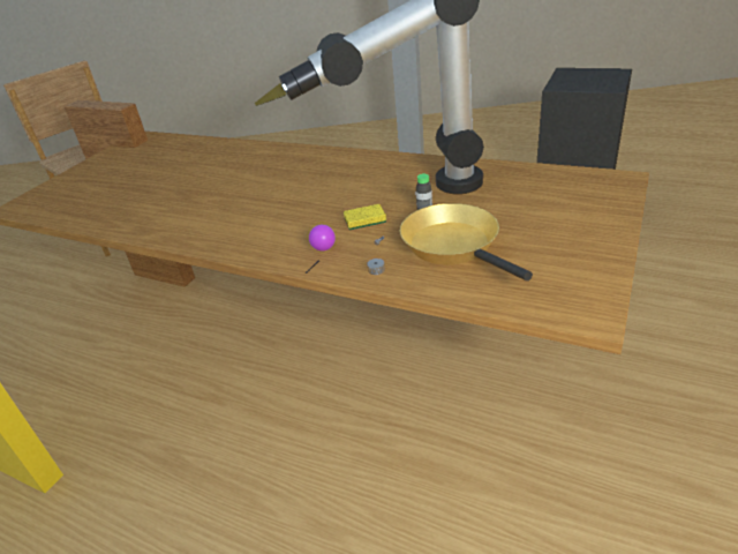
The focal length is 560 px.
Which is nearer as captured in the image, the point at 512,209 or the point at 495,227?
the point at 495,227

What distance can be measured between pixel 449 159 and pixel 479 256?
380 mm

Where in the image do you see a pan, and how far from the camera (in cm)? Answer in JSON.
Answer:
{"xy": [456, 237], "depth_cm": 142.5}

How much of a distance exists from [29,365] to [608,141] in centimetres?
258.2

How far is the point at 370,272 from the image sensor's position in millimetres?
1337

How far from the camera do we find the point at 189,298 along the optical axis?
8.299 feet

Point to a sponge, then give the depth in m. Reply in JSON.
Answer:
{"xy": [364, 217], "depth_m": 1.511}

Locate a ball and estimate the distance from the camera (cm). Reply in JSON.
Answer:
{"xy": [322, 238], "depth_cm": 139.9}

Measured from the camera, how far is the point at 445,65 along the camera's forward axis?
143.4 cm

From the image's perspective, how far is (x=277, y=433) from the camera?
6.095 feet

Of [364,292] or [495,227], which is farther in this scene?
[495,227]

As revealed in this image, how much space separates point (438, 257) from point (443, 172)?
43.4 cm

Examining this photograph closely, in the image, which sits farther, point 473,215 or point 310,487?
point 310,487

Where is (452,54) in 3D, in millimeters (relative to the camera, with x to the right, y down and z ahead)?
(208, -553, 1410)

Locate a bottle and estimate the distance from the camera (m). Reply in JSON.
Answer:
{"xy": [423, 192], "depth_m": 1.504}

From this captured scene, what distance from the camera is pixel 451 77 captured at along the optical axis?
1446mm

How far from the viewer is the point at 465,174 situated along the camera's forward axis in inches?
63.20

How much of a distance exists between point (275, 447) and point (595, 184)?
4.114ft

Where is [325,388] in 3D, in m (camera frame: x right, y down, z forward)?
(-0.154, 0.396, 2.001)

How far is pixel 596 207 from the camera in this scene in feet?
4.86

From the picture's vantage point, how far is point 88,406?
203.9 cm
